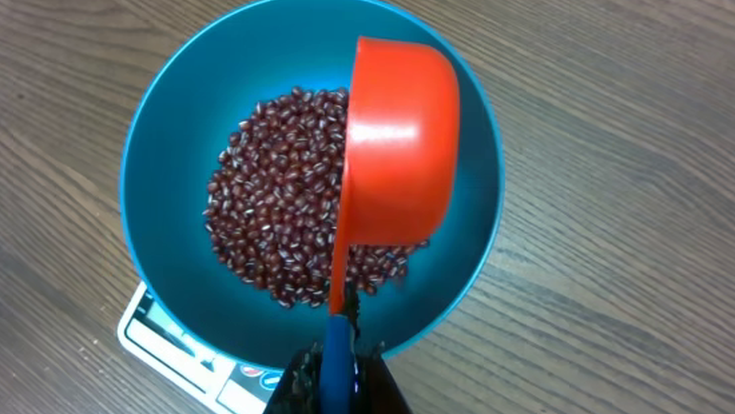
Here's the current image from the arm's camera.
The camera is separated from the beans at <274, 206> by 23.1 cm.
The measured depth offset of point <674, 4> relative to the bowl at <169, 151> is 7.8 cm.
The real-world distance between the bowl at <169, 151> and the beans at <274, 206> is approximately 5.9 cm.
